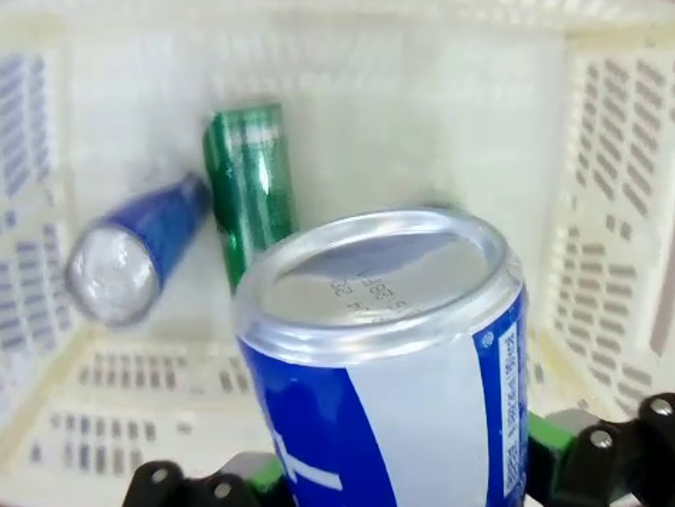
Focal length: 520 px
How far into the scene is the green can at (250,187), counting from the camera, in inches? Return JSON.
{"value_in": 12.0}

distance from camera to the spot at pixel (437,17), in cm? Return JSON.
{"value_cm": 31.5}

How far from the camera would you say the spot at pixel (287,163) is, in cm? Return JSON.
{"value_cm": 34.9}

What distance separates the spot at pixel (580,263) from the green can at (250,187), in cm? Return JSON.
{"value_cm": 21.9}

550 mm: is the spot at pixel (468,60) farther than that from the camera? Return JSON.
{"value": false}

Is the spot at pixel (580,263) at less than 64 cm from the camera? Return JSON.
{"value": true}

